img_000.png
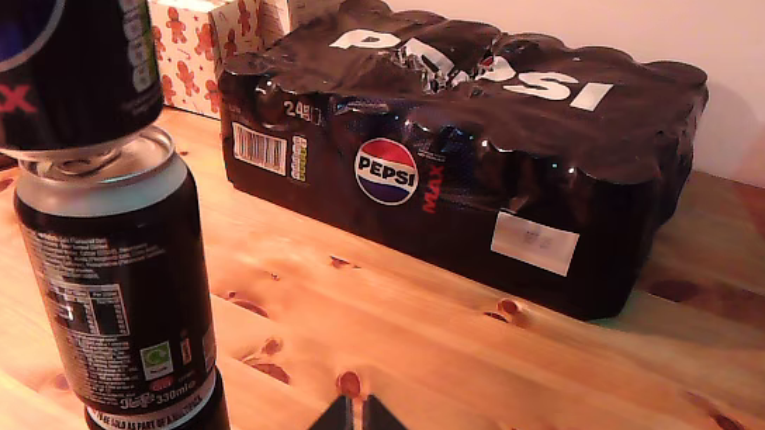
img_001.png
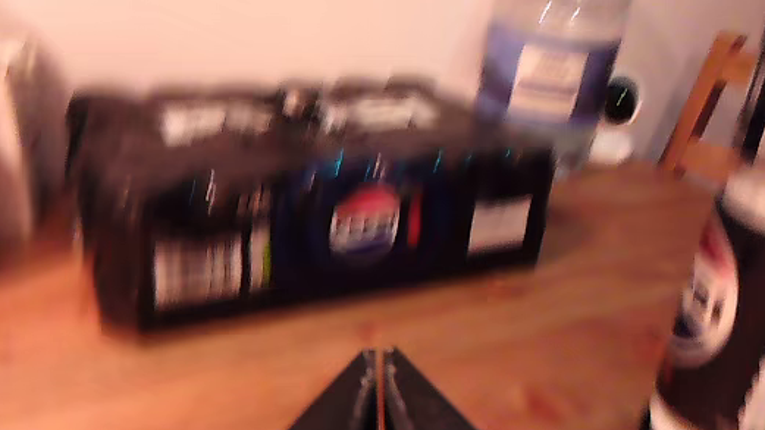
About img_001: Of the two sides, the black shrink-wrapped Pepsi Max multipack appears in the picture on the left.
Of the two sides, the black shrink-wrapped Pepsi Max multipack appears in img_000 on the right.
